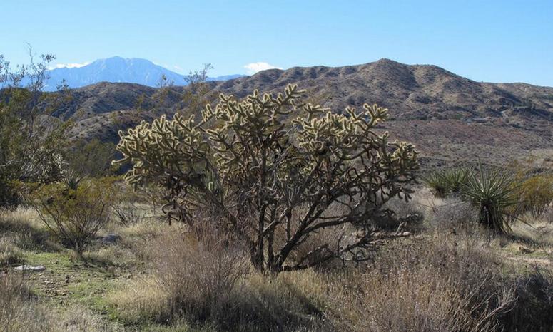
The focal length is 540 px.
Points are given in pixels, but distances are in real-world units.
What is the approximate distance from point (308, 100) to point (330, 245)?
11204mm

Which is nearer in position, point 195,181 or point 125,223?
point 195,181

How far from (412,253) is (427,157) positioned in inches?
1408

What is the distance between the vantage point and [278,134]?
24.7 feet

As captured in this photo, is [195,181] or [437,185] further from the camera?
[437,185]

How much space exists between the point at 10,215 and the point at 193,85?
11.9 m

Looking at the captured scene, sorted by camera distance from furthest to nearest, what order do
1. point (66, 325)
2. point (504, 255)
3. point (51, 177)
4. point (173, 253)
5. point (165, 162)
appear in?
1. point (51, 177)
2. point (504, 255)
3. point (165, 162)
4. point (173, 253)
5. point (66, 325)

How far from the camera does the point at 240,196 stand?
721cm

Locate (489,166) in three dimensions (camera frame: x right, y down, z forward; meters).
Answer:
(14.94, 0.03, 37.72)

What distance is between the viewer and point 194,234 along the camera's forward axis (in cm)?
679

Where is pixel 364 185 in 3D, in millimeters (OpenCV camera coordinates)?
(1265, 281, 7676)

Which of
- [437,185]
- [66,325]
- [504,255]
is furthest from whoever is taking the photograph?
[437,185]

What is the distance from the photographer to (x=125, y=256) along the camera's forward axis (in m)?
8.84

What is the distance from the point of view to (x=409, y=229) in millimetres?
12805

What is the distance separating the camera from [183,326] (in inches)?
220

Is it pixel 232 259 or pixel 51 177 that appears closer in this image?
pixel 232 259

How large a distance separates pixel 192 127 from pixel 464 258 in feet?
13.9

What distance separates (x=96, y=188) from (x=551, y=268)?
8125 mm

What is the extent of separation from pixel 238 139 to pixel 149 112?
17.4 meters

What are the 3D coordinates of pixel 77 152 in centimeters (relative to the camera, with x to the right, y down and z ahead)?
(-730, -51, 1969)

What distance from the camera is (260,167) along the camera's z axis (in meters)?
7.45

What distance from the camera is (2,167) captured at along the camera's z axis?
1112cm

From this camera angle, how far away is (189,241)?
659 centimetres
